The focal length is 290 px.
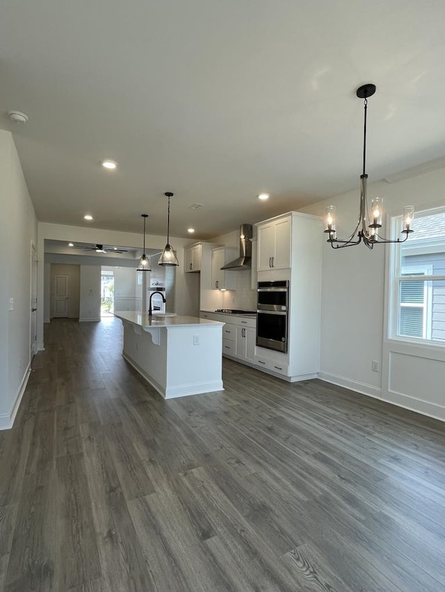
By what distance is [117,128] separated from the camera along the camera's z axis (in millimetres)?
2559

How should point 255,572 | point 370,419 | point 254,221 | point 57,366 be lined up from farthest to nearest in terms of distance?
point 254,221, point 57,366, point 370,419, point 255,572

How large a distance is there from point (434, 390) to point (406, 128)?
2602 mm

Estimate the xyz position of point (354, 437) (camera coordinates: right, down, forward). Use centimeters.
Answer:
(119, 128, 262)

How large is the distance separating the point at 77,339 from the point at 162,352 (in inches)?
202

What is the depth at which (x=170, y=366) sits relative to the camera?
3559 mm

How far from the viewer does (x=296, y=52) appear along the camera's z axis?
173 cm

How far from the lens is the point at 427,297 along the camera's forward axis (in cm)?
325

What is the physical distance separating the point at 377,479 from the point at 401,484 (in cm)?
15

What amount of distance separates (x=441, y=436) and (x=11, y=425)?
3.95 metres

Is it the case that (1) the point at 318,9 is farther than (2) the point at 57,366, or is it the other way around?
(2) the point at 57,366

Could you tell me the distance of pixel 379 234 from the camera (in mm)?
3609

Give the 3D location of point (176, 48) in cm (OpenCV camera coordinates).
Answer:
(-27, -146, 172)

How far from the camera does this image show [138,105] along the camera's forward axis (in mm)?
2246

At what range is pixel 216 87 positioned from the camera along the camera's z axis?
2043mm

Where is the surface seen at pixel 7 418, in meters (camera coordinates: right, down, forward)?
(-1.96, 1.12, 2.67)

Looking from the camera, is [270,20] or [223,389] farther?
[223,389]

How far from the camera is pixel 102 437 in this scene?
8.38 feet

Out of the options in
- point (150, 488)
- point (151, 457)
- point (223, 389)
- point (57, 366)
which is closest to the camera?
point (150, 488)

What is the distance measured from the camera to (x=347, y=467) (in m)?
2.17

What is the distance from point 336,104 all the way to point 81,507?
3198 millimetres

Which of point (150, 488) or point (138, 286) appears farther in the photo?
point (138, 286)

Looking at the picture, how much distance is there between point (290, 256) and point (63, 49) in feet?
10.6
